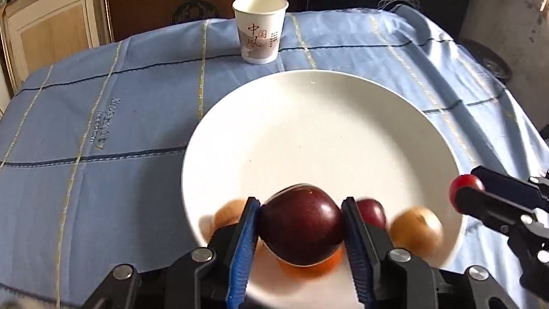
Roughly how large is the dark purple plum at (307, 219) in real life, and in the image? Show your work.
Actual span ≈ 3.5 cm
Opposite edges: (274, 253), (330, 197)
Span in pixels = √((330 − 274)² + (253 − 197)²) = 79 px
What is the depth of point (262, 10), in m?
0.34
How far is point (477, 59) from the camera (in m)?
1.11
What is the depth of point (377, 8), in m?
1.13
